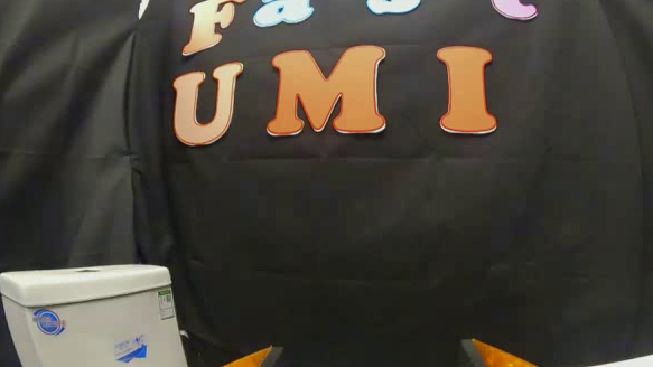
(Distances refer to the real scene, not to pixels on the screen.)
distance from point (138, 115) to point (114, 247) is roughly 24 inches
Given point (463, 253) and point (324, 146), the farther one from the lens is point (324, 146).
Looking through the camera, point (454, 237) is about 38 inches away.
